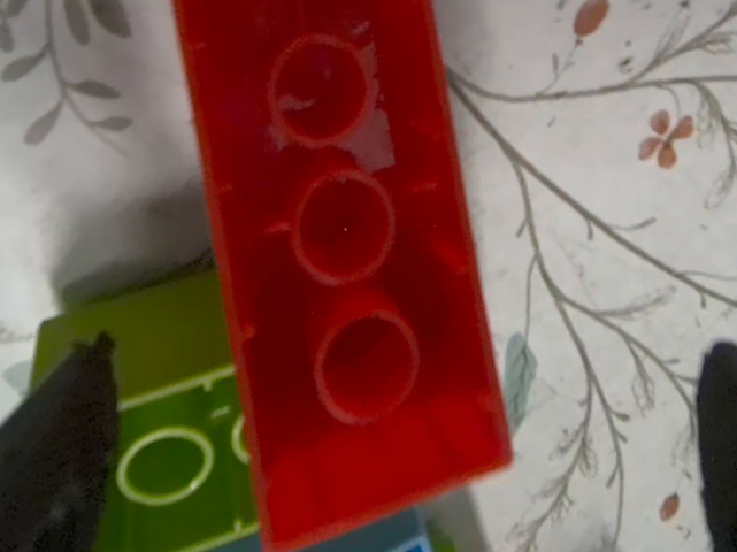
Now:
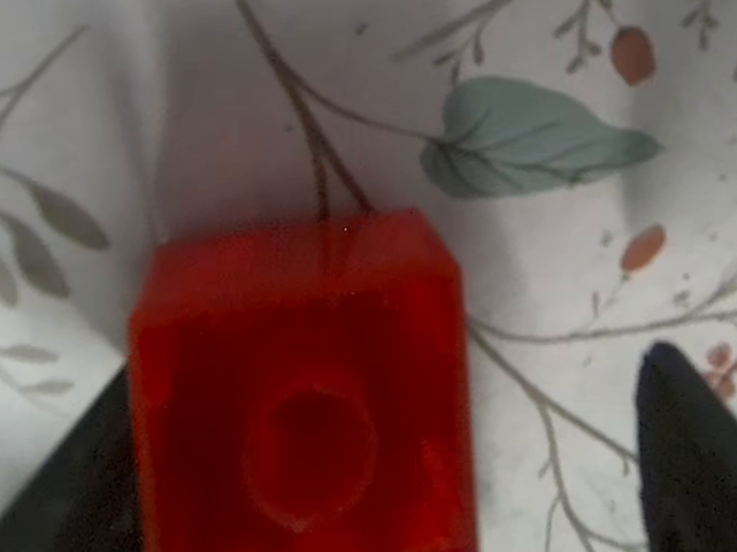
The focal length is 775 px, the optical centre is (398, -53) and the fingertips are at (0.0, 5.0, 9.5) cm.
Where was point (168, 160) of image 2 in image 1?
out of view
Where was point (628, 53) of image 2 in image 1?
out of view
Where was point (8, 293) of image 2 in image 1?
[81, 30]
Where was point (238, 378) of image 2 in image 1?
[266, 39]
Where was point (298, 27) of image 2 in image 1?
out of view
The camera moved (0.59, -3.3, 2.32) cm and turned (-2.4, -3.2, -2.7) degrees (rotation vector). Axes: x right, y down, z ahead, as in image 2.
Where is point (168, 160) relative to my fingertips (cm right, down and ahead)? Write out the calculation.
In image 1: out of view, so can't triangulate
Depth by eye: about 8.8 cm
Right of the camera = (x - centre x) * depth / focal length = (168 - 398) * 8.8 / 775 = -2.6 cm
Down from the camera = (y - centre y) * depth / focal length = (160 - (-53)) * 8.8 / 775 = 2.4 cm
Offset = (right, down, depth) - fingertips = (-2.6, 2.4, 8.8) - (0.0, 5.0, 9.5) = (-2.6, -2.6, -0.7) cm
Between the fingers? no
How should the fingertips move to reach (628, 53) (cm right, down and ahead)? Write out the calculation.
In image 1: out of view, so can't triangulate
Depth by eye: about 9.7 cm
Right of the camera = (x - centre x) * depth / focal length = (628 - 398) * 9.7 / 775 = 2.9 cm
Down from the camera = (y - centre y) * depth / focal length = (53 - (-53)) * 9.7 / 775 = 1.3 cm
Offset = (right, down, depth) - fingertips = (2.9, 1.3, 9.7) - (0.0, 5.0, 9.5) = (2.9, -3.7, 0.2) cm
Between the fingers? no
